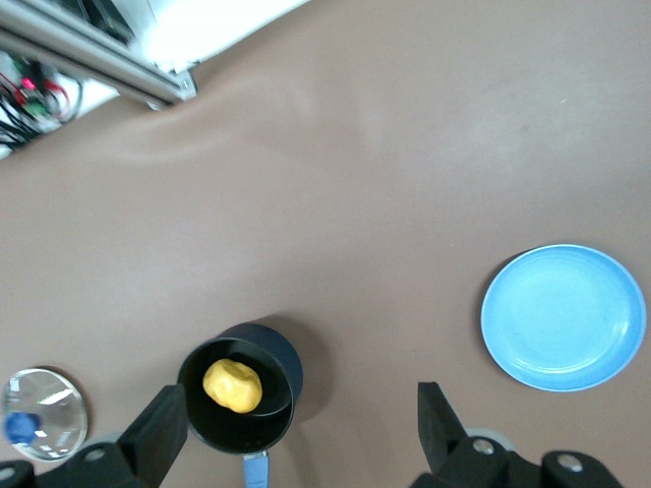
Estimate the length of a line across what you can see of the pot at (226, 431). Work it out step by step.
Real size ≈ 17.4 cm
Edges: (216, 448), (261, 324)
Apparent size = √((261 − 216)² + (448 − 324)²) = 132 px
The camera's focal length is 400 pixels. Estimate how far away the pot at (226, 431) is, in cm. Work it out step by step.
Distance = focal length × real size ÷ apparent size = 400 × 17.4 ÷ 132 = 52.7 cm
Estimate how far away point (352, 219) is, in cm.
56.9
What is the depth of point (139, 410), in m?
0.661
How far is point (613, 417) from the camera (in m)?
0.539
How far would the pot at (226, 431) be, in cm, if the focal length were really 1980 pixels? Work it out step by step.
Distance = focal length × real size ÷ apparent size = 1980 × 17.4 ÷ 132 = 261.0 cm
